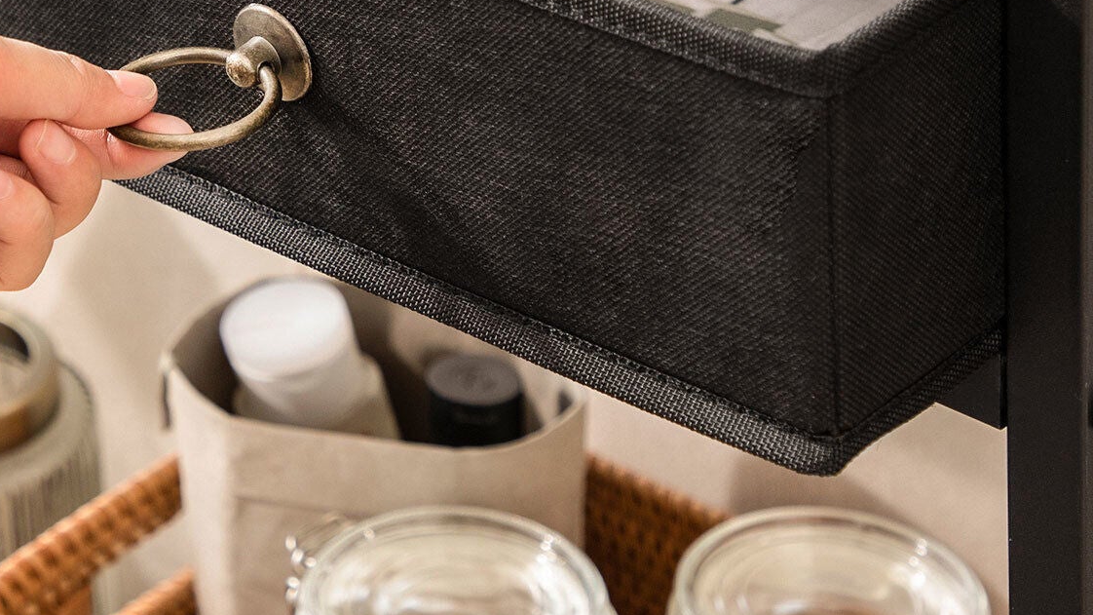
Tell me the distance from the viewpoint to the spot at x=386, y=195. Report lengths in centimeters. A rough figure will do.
78 cm
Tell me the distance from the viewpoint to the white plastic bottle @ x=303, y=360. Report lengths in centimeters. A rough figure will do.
107 cm
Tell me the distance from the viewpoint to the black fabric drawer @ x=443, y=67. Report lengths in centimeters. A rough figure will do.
75 cm
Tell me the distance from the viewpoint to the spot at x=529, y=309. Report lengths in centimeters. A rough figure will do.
76 cm
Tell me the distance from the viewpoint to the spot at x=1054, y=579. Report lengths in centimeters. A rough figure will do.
76 cm
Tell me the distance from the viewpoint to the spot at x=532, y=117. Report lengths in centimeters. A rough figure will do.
74 cm
